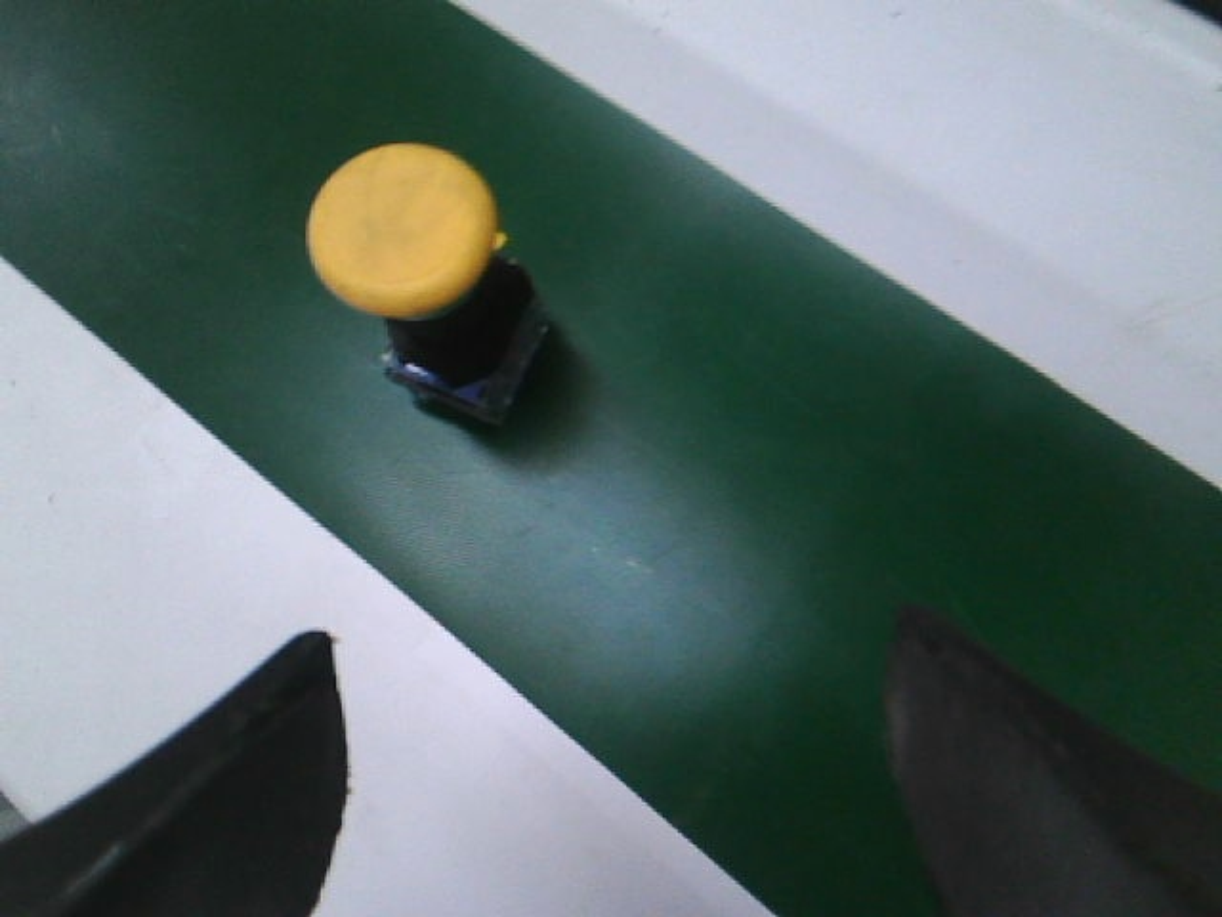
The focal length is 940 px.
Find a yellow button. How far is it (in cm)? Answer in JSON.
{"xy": [401, 234], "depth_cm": 18.4}
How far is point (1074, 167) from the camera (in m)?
0.340
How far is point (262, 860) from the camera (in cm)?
9.2
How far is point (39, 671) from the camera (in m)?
0.312
